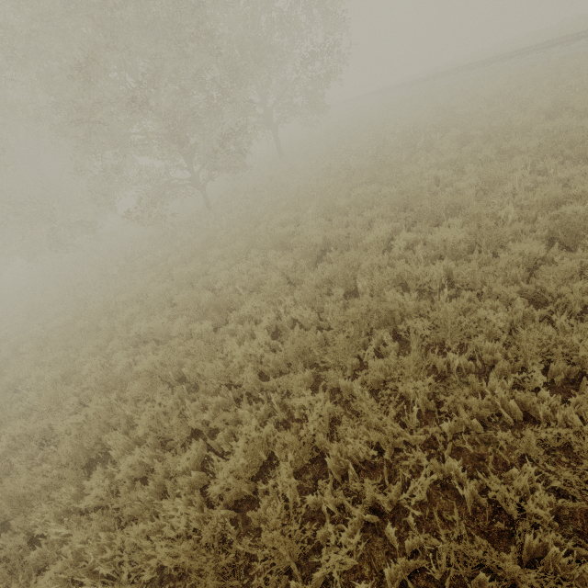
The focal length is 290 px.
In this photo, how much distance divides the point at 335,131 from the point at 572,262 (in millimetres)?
23296

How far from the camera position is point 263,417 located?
456 cm

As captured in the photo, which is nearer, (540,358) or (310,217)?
(540,358)

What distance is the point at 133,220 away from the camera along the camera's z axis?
45.5 feet

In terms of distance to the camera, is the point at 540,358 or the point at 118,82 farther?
the point at 118,82

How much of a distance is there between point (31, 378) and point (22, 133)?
20736 mm

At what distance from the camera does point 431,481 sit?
9.46ft

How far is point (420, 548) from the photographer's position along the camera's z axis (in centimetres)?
280

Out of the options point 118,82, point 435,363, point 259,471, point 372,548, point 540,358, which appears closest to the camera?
point 372,548

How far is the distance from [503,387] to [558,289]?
1701 millimetres

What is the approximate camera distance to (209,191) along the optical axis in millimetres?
20812

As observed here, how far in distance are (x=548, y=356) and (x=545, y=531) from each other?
1.85 m

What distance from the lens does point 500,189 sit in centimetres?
686

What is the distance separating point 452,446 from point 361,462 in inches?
41.9

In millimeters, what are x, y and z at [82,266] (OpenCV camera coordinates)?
(-10793, -1381, 14984)

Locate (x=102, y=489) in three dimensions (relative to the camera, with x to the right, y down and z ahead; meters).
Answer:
(-2.76, 2.81, 4.24)

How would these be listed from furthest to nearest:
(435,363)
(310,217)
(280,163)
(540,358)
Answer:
(280,163) → (310,217) → (435,363) → (540,358)

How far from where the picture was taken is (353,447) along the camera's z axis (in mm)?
3596

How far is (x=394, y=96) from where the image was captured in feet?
86.4

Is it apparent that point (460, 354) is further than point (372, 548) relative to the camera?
Yes

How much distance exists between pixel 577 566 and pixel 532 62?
23.3 meters

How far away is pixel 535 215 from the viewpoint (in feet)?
18.9
